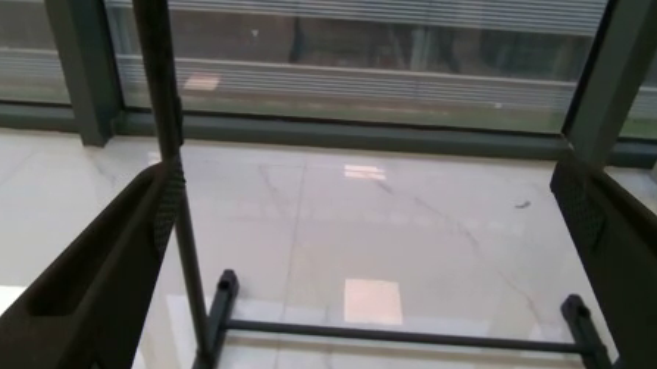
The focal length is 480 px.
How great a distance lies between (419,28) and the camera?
137.1 centimetres

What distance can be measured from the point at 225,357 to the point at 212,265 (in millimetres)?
248

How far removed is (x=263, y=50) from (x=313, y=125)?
27.4cm

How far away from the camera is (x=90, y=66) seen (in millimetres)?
1342

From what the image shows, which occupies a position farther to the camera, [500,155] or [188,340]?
[500,155]

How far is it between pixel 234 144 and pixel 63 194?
493 mm

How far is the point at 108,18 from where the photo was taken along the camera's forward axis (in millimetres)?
1380

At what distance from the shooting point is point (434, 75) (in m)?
1.451

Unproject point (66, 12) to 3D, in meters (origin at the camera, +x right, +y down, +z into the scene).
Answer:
(-0.679, -0.446, 1.224)

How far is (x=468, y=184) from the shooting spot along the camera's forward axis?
137.9 cm

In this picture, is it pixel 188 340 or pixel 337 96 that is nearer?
pixel 188 340

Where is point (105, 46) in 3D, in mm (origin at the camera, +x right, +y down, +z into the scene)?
(-655, -405, 1386)

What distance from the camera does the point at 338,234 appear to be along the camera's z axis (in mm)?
1186

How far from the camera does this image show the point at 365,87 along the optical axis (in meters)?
1.478

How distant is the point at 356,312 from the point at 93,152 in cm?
94.1

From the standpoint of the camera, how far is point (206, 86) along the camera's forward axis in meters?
1.492

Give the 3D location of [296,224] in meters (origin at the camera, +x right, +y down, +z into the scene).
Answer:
(-0.083, 0.101, 1.214)

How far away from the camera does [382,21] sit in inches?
53.66

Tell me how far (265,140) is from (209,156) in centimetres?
18.0

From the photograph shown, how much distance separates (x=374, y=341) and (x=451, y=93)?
33.78 inches

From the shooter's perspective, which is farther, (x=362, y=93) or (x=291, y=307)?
(x=362, y=93)
